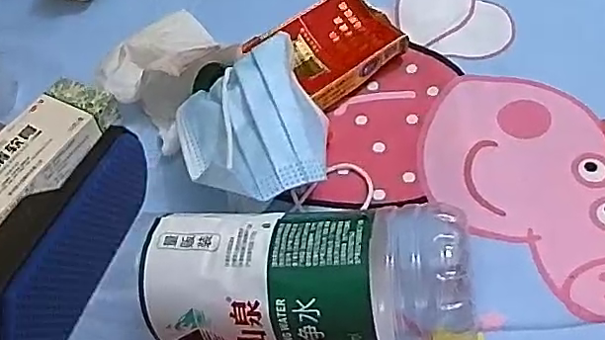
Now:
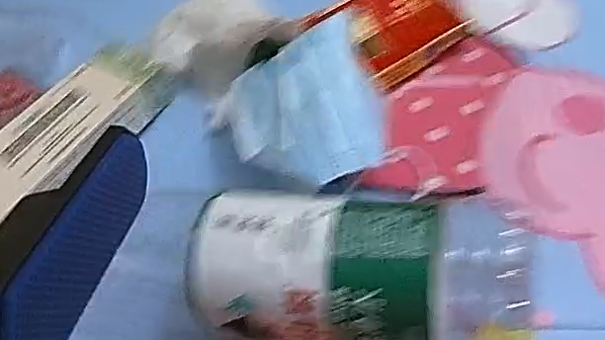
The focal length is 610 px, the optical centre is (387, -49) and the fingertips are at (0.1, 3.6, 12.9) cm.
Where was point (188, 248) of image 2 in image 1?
[140, 269]
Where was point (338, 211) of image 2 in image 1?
[276, 224]
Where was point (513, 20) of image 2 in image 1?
[449, 32]
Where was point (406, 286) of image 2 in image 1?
[347, 294]
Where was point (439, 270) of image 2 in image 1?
[382, 277]
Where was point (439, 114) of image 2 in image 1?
[380, 127]
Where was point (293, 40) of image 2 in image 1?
[236, 62]
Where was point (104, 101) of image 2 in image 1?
[59, 132]
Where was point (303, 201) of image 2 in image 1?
[245, 217]
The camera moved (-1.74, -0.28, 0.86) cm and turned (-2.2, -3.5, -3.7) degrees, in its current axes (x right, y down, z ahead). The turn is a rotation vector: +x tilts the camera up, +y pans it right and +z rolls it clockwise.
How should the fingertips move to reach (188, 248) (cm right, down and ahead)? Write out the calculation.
In image 1: (140, 269)
Lens distortion: too large to triangulate
Estimated depth ≈ 20.9 cm
Right of the camera ≈ -7.8 cm
Down from the camera ≈ 11.7 cm
Offset = (right, down, depth) − fingertips = (-7.8, 11.7, 20.9) − (0.1, 3.6, 12.9) = (-7.9, 8.1, 8.0) cm
Between the fingers? no
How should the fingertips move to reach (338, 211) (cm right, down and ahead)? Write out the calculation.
In image 1: (276, 224)
Lens distortion: too large to triangulate
Estimated depth ≈ 21.5 cm
Right of the camera ≈ -1.8 cm
Down from the camera ≈ 9.8 cm
Offset = (right, down, depth) − fingertips = (-1.8, 9.8, 21.5) − (0.1, 3.6, 12.9) = (-1.9, 6.2, 8.6) cm
Between the fingers? no
